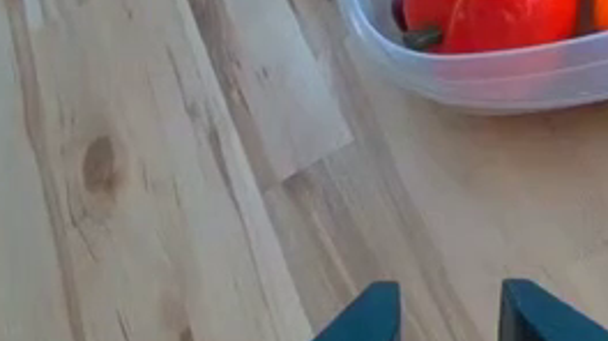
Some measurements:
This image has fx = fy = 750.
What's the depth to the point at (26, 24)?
about 435 millimeters
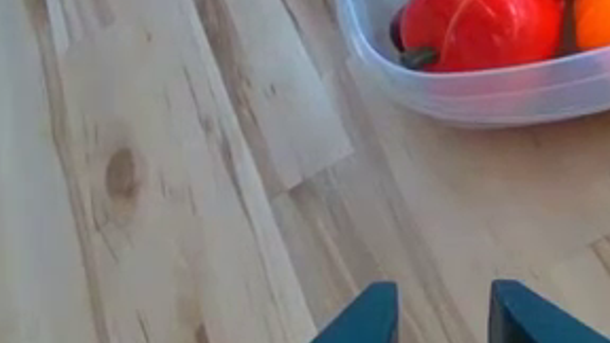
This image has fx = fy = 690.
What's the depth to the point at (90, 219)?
about 350 millimeters
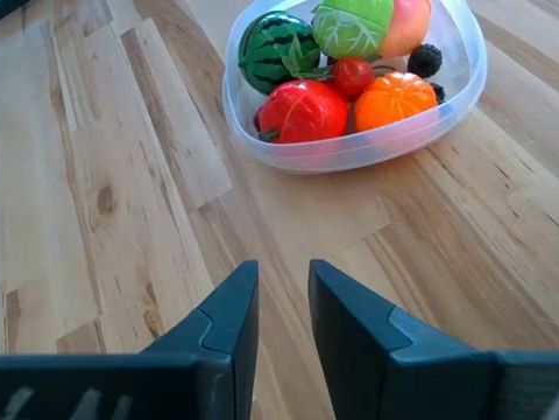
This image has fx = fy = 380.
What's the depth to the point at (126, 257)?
about 296 millimeters
